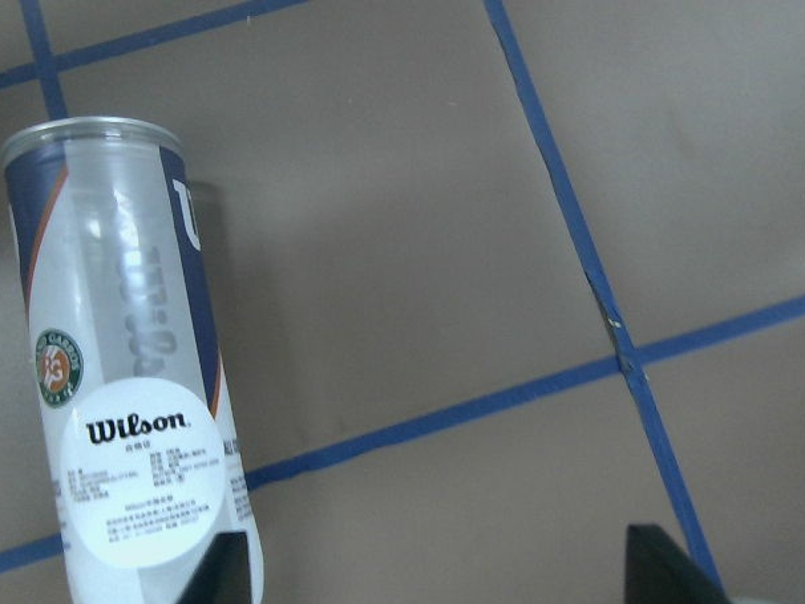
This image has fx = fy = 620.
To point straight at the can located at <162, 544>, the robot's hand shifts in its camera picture down.
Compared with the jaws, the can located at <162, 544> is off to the left.
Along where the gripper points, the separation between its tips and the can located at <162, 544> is 60 millimeters.
